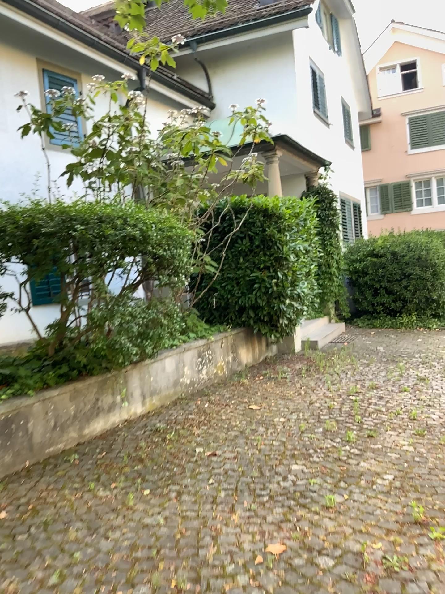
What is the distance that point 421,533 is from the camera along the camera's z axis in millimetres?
2490

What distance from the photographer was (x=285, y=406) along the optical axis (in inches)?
192

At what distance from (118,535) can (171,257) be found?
245 centimetres

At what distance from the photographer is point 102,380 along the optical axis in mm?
4434

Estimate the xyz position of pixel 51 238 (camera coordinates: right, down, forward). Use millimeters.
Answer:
(-1275, -385, 3707)

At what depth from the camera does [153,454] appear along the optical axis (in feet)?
12.2

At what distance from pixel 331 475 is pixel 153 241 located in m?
2.26

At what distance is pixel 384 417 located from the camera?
442cm

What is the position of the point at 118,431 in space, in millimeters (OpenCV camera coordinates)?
(-899, 1226, 4312)

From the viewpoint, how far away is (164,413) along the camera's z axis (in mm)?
4781

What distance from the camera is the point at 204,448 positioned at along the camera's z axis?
12.6 feet

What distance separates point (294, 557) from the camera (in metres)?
2.33

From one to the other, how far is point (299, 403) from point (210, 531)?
2510 mm

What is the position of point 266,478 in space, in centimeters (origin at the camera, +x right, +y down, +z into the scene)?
(30, 123, 325)

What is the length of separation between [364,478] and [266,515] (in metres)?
0.82

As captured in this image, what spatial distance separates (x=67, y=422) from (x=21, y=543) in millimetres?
1555

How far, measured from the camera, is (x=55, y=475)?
337cm
